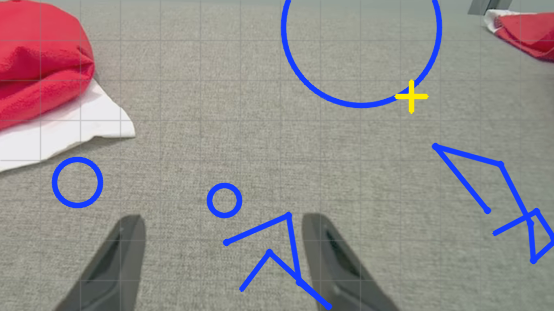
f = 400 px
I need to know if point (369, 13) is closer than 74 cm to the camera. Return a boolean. True
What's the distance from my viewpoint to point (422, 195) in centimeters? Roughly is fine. 19 cm.
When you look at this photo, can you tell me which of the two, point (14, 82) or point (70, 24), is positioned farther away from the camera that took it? Point (70, 24).
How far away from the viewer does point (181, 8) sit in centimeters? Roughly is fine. 37 cm.
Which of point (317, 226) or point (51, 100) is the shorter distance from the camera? Point (317, 226).
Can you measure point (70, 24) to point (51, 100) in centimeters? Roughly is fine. 6 cm.
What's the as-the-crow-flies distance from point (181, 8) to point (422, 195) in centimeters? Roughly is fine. 29 cm.
